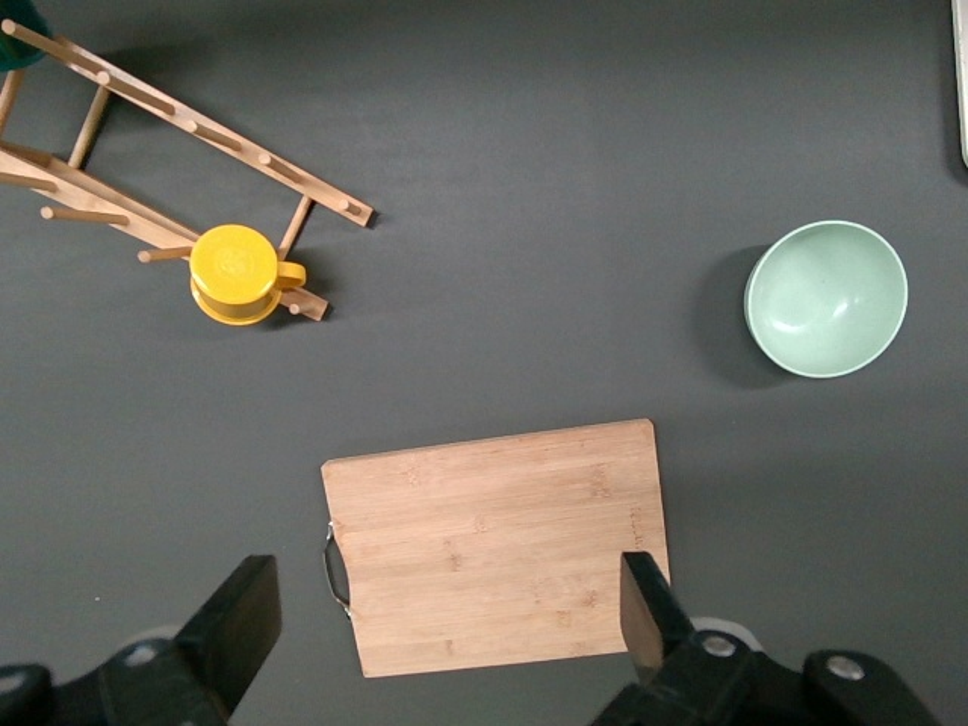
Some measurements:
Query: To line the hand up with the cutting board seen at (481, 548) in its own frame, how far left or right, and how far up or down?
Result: right: 0.1 inches, down: 6.1 inches
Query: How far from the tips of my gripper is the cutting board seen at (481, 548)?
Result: 17.5 inches
